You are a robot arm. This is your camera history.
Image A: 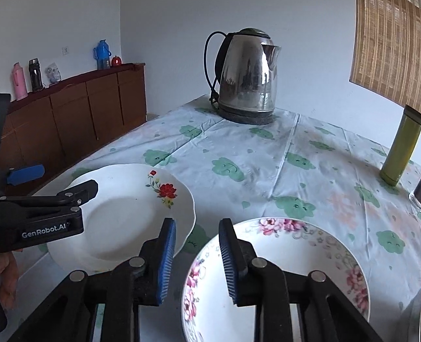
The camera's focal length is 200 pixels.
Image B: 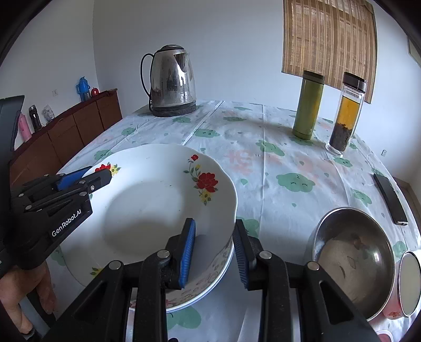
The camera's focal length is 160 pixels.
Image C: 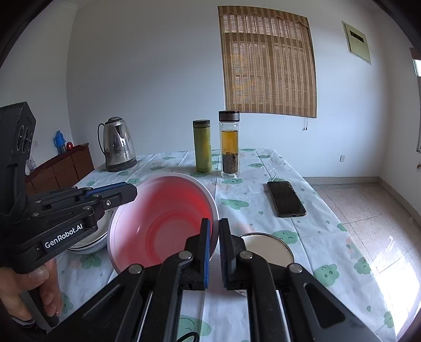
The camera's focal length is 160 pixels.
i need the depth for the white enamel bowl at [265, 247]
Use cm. 24cm
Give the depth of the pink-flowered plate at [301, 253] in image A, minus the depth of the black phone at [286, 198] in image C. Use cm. -21cm
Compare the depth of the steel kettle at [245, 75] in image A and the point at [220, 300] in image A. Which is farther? the steel kettle at [245, 75] in image A
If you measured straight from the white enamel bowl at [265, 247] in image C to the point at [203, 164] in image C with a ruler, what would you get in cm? 40cm
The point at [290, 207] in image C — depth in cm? 36cm
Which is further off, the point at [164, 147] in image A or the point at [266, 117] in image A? the point at [266, 117] in image A
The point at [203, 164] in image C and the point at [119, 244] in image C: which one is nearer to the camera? the point at [119, 244] in image C
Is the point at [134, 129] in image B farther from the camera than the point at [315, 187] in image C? nope
